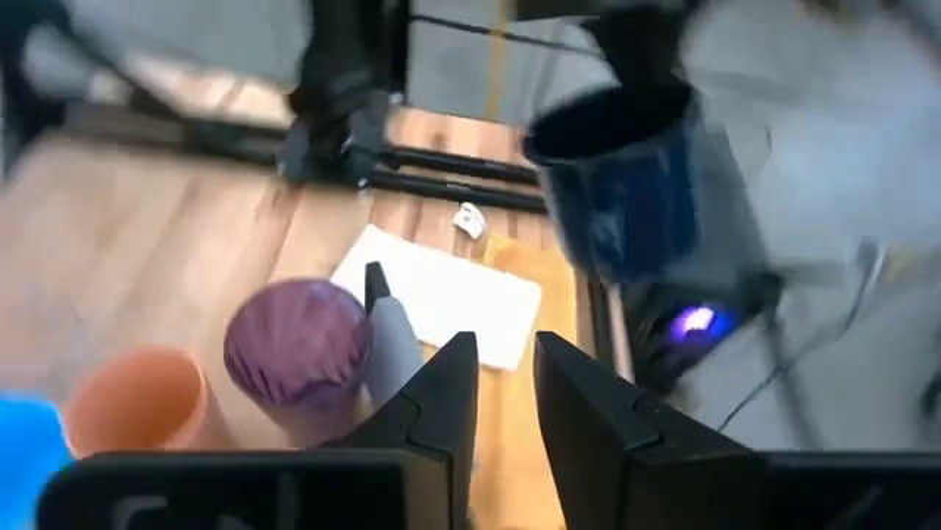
Were the wrist camera rolled upside down about its lens axis, would the purple tumbler show up to the right or left of the ribbed orange cup?

left

To crop the purple tumbler out of this picture while leaving the ribbed orange cup in, which edge, right or left, should the crop come from?

right

